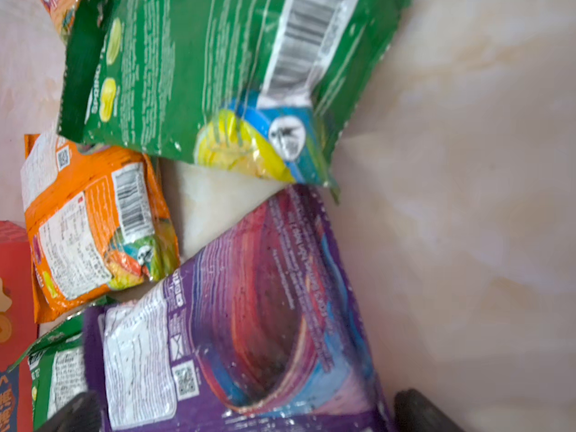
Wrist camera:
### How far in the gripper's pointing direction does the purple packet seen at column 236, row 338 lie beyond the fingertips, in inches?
Roughly 0.7in.

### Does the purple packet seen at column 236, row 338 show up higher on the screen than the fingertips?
Yes.

